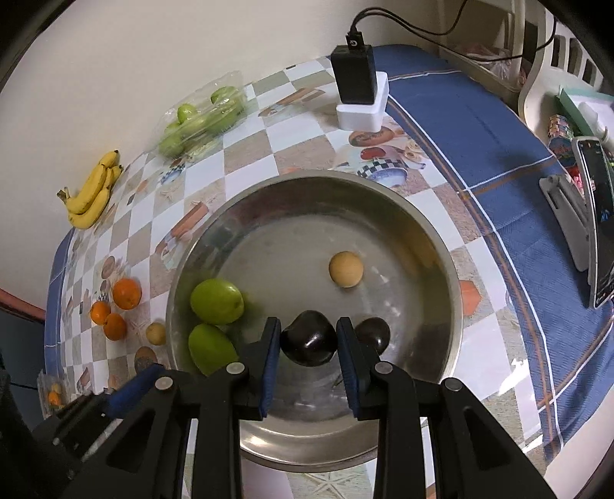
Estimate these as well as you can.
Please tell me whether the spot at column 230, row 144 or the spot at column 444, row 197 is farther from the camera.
Of the spot at column 230, row 144 and the spot at column 444, row 197, the camera is farther from the spot at column 230, row 144.
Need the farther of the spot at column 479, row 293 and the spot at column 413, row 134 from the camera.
As for the spot at column 479, row 293 and the spot at column 413, row 134, the farther away is the spot at column 413, row 134.
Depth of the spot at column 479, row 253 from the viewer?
From the lens, the spot at column 479, row 253 is about 15.5 cm away.
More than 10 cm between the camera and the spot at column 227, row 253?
Yes
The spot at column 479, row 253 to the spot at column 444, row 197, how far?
Measured in 3D, the distance from the spot at column 479, row 253 to the spot at column 444, row 197 is 6.0 cm.
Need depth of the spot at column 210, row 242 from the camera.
The camera sees the spot at column 210, row 242 at a depth of 20.7 cm.
